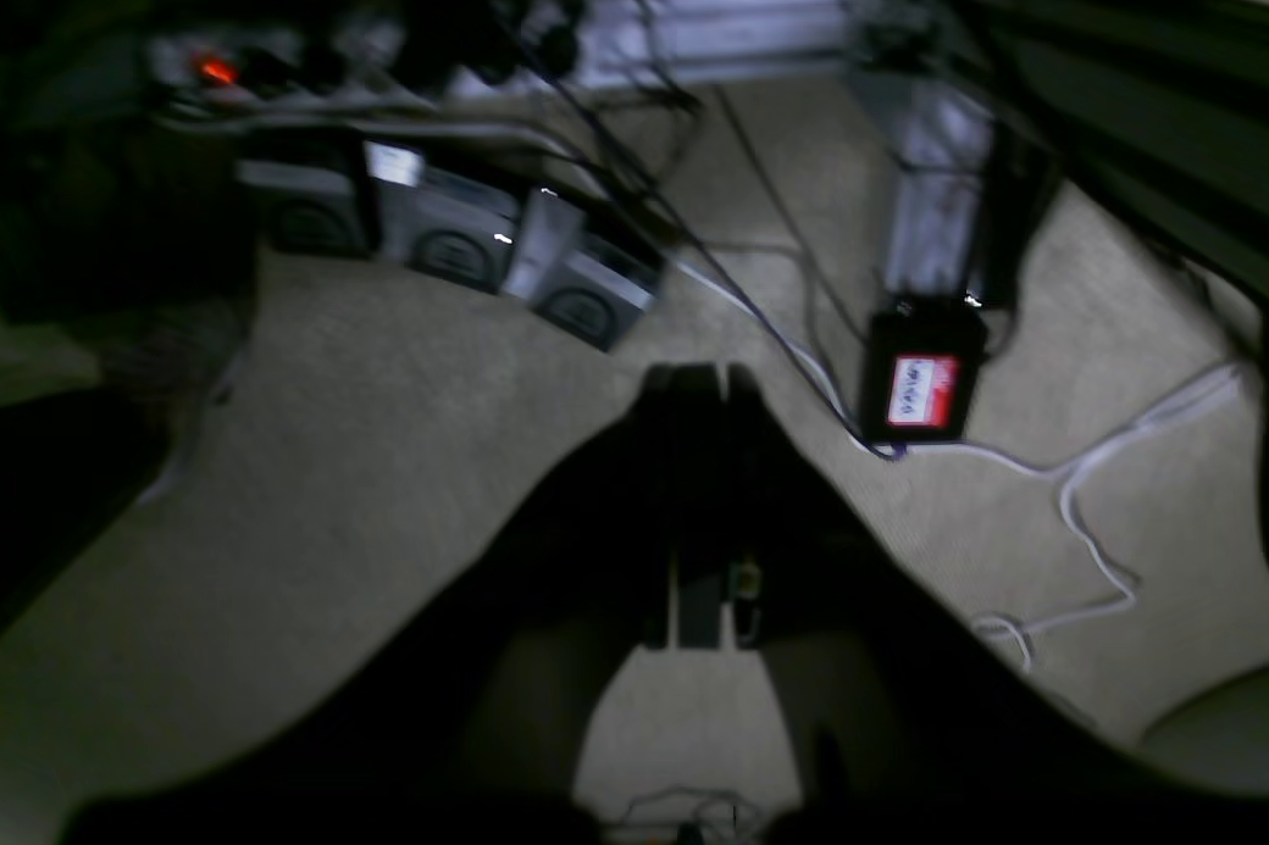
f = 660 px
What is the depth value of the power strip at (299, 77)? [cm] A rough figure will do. About 46 centimetres.
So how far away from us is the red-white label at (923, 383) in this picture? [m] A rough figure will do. About 0.61 metres.
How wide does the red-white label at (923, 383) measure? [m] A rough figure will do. About 0.06 metres.
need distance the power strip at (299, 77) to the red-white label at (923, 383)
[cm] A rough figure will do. About 55 centimetres.
